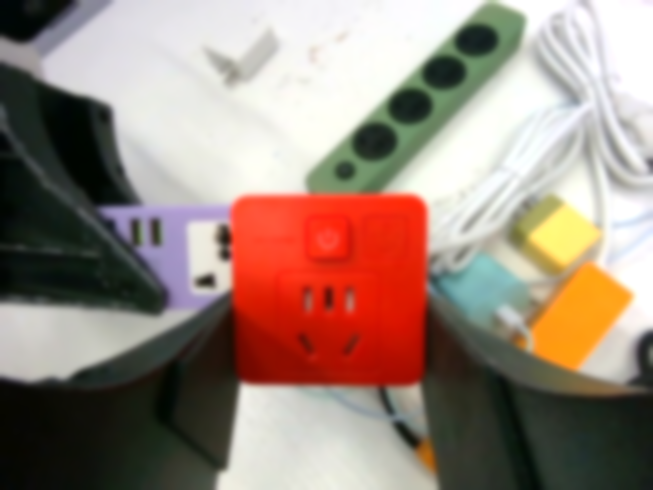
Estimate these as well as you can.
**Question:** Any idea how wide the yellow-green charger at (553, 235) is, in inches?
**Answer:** 1.8 inches

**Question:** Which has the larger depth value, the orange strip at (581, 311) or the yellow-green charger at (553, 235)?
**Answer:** The yellow-green charger

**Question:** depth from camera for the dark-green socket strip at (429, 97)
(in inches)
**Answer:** 13.1 inches

